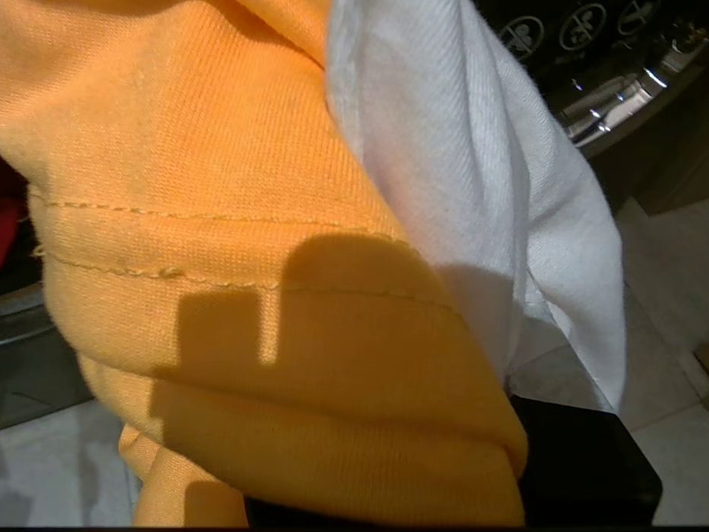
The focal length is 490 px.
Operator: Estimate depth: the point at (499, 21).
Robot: 19.4 inches
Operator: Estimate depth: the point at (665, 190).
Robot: 38.7 inches
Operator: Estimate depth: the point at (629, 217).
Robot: 42.3 inches
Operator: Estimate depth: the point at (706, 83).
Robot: 28.0 inches
